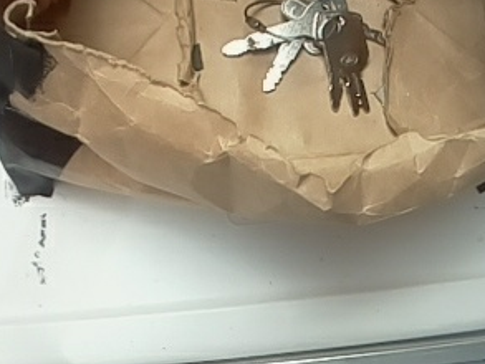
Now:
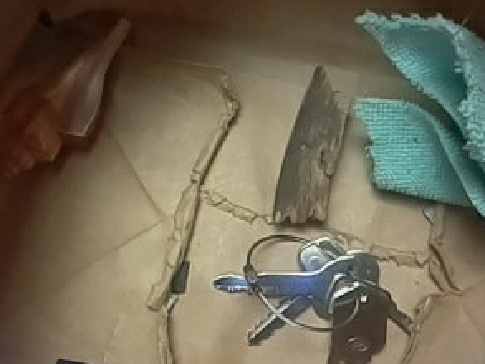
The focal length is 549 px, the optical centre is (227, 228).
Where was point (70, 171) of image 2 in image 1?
[76, 8]
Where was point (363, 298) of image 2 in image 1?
[342, 21]
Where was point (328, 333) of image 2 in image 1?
[324, 59]
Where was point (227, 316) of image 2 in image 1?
[242, 76]
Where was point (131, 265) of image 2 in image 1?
[153, 61]
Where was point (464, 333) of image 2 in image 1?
[425, 30]
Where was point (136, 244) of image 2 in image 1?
[151, 44]
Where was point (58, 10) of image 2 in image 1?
out of view
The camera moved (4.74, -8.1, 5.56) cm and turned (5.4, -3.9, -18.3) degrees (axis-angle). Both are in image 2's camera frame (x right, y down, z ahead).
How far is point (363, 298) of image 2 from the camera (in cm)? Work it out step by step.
Same point in image 1: (342, 21)
Lens distortion: small
With the camera's turn undone = (342, 21) rotated by (-5.4, 3.9, 18.3) degrees = (428, 125)
Disparity in y = 125 - 298 = -173 px
Pixels from centre = 125 - 228 = -103 px
Depth = (focal length · move down - pixels from centre · move ahead) / disparity = (549 · (-8.1) - (-103) · 5.56) / (-173) = (-4446.9 - (-572.68)) / (-173) = -3874.22 / (-173) = 22.4 cm
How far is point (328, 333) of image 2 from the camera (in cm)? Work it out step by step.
Same point in image 1: (324, 59)
Lens distortion: small
With the camera's turn undone = (324, 59) rotated by (-5.4, 3.9, 18.3) degrees = (400, 155)
Disparity in y = 155 - 333 = -178 px
Pixels from centre = 155 - 228 = -73 px
Depth = (focal length · move down - pixels from centre · move ahead) / disparity = (549 · (-8.1) - (-73) · 5.56) / (-178) = (-4446.9 - (-405.88)) / (-178) = -4041.02 / (-178) = 22.7 cm
